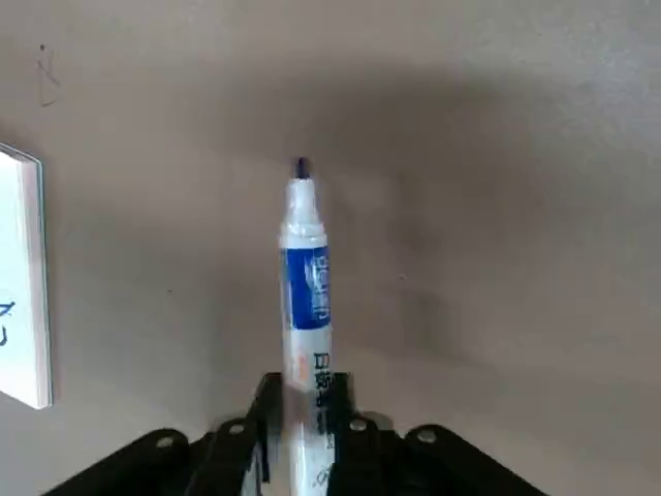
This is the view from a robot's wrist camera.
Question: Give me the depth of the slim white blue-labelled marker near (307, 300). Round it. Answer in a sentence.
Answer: The slim white blue-labelled marker near (307, 300) lies at roughly 13 centimetres from the camera.

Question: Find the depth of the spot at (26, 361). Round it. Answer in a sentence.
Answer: The camera is separated from the spot at (26, 361) by 30 centimetres.

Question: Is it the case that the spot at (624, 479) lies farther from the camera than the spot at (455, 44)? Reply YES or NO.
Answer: YES

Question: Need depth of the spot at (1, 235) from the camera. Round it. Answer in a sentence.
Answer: The distance from the camera to the spot at (1, 235) is 26 centimetres.

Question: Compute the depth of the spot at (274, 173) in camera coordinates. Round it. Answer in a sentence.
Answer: The estimated depth of the spot at (274, 173) from the camera is 18 centimetres.

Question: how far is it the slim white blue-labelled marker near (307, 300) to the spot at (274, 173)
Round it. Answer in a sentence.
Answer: The straight-line distance between the slim white blue-labelled marker near (307, 300) and the spot at (274, 173) is 8 centimetres.

